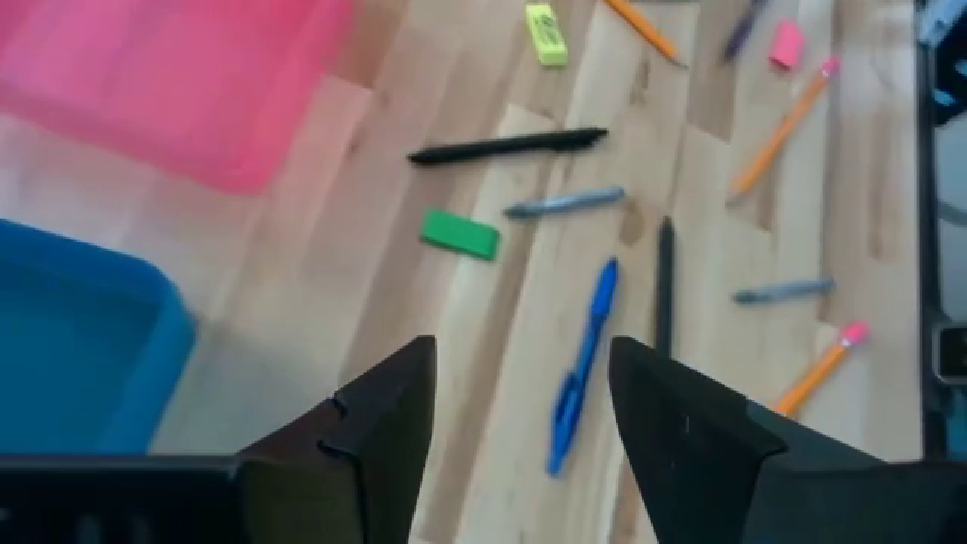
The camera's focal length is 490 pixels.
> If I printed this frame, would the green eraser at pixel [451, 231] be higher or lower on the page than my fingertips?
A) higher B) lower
A
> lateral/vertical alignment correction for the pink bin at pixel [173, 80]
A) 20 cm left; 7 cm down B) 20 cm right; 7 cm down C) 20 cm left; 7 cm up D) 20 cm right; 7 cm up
C
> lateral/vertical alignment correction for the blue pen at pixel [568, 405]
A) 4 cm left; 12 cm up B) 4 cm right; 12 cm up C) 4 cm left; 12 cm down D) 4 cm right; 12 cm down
D
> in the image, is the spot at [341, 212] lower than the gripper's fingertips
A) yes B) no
B
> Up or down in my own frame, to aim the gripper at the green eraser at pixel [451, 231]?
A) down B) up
A
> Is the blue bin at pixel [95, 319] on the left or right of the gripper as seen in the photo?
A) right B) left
B
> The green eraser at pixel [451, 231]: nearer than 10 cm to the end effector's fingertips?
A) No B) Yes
A
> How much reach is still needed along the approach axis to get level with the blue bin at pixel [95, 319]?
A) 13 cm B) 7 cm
A
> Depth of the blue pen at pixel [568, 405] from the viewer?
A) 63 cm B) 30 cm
B
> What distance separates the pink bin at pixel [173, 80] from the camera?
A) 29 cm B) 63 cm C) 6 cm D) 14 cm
A
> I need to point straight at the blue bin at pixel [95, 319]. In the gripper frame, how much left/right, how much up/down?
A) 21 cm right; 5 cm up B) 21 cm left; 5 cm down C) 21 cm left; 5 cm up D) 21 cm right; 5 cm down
B
